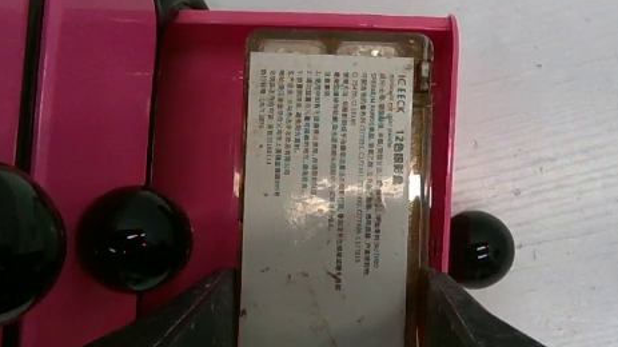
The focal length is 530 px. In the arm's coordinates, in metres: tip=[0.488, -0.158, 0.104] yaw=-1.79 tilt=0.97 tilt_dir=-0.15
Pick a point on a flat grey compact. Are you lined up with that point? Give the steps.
Flat grey compact: pixel (331, 260)
Where the gripper would land if lowered vertically: (331, 282)
Error right in the picture ≈ 0.002 m
Error up in the picture ≈ 0.006 m
Picture right, in the arm's axes = (cos(yaw), sin(yaw)) = (cos(-1.79), sin(-1.79)) = (-0.217, -0.976)
Picture up, in the arm's axes = (-sin(yaw), cos(yaw)) = (0.976, -0.217)
Move = error right * picture right + error up * picture up = 0.002 * (-0.217, -0.976) + 0.006 * (0.976, -0.217) = (0.005, -0.003) m
Target = tip + move = (0.488, -0.158) + (0.005, -0.003) = (0.493, -0.161) m
Distance to move = sqrt(0.005^2 + (-0.003)^2) = 0.006 m
Lined up (within 0.02 m)? 0.006 < 0.02, so yes
